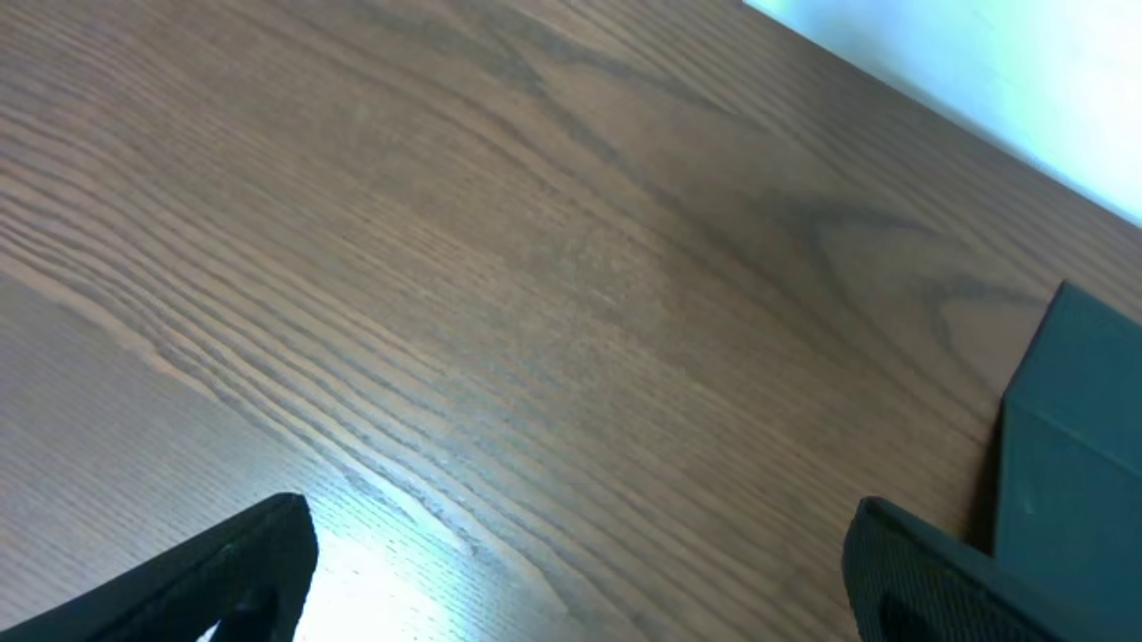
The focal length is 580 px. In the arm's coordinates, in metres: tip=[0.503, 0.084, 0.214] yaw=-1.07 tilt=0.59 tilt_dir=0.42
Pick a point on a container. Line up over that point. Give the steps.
Container: at (1071, 444)
Where the gripper would land: (551, 436)
Gap right in the image ≈ 0.288 m
Gap up in the image ≈ -0.005 m
Image right, in the arm's axes = (cos(yaw), sin(yaw)) = (cos(-1.07), sin(-1.07)) = (0.480, -0.877)
Image up, in the arm's axes = (-sin(yaw), cos(yaw)) = (0.877, 0.480)
Move = gap right × image right + gap up × image up = 0.288 × (0.480, -0.877) + (-0.005) × (0.877, 0.480) = (0.134, -0.255) m
Target = tip + move = (0.503, 0.084) + (0.134, -0.255) = (0.637, -0.171) m
Distance to move = √(0.134² + (-0.255)²) = 0.288 m
Lined up already (within 0.02 m)? 0.288 ≥ 0.02, so no
